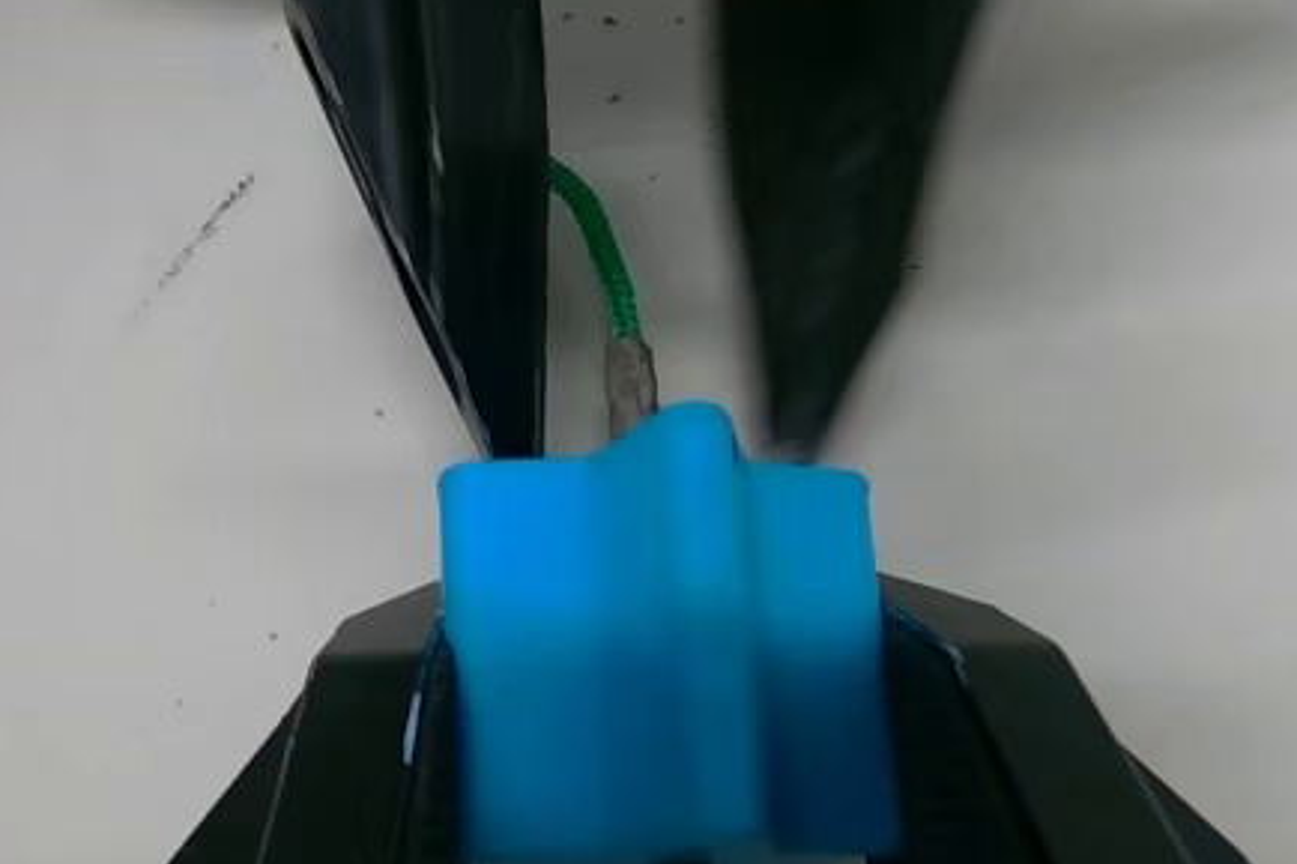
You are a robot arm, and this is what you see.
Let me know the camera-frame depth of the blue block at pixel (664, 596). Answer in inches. 3in
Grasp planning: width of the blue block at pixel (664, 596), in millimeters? 30mm
